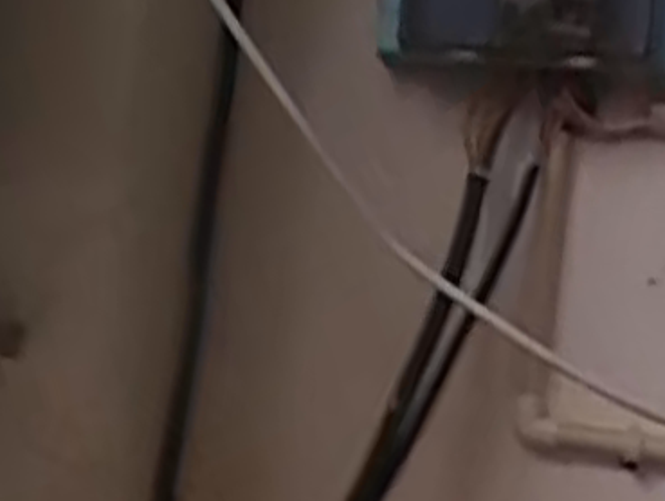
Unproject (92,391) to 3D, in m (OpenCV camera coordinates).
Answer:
(-0.163, 0.096, 0.816)

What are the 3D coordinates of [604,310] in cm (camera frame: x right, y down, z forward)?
(20.3, 4.5, 90.9)

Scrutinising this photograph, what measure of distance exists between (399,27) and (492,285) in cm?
20.2

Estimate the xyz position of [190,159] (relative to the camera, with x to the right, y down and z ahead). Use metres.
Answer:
(-0.134, -0.085, 1.130)

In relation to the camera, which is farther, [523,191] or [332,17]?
[332,17]

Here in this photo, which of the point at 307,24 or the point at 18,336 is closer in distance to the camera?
the point at 18,336

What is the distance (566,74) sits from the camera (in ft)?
3.025

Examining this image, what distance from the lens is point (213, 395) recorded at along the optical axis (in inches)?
37.48

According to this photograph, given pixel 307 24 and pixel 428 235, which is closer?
pixel 428 235

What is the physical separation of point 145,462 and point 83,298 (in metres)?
0.166

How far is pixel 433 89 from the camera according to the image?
2.933 ft

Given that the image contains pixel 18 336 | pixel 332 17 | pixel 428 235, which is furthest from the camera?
pixel 332 17

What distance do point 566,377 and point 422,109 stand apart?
22.3 centimetres

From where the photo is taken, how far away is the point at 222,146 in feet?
3.030

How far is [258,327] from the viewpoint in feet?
3.188

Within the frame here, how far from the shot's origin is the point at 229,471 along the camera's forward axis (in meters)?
0.971

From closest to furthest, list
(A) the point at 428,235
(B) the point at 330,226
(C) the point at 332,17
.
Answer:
(A) the point at 428,235, (B) the point at 330,226, (C) the point at 332,17

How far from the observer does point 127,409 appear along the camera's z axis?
0.855m

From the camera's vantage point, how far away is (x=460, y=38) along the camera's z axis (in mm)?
912

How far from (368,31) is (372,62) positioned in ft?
0.106

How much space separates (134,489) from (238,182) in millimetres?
242

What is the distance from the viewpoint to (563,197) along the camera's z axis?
923 mm
